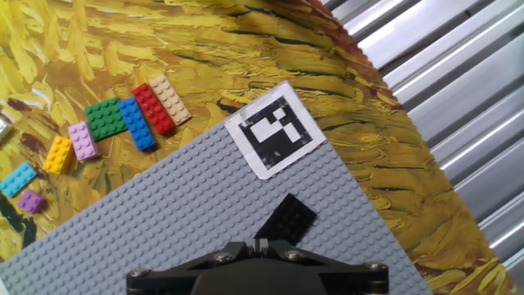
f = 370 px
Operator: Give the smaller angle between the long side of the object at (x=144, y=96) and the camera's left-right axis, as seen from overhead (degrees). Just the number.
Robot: 56
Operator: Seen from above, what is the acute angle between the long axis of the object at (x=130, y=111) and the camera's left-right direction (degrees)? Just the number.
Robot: 63
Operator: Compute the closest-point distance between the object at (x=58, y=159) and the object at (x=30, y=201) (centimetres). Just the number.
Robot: 2.1
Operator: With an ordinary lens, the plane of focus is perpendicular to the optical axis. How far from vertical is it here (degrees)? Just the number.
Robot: 85
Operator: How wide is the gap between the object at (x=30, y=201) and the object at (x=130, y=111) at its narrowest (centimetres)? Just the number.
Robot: 9.3
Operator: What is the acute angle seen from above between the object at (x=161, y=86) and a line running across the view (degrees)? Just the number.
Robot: 57
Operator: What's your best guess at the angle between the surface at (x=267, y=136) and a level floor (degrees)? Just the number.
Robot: 1
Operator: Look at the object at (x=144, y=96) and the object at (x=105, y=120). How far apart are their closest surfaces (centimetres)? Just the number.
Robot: 1.6
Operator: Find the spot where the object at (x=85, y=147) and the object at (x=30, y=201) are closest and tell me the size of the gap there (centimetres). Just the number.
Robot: 4.5
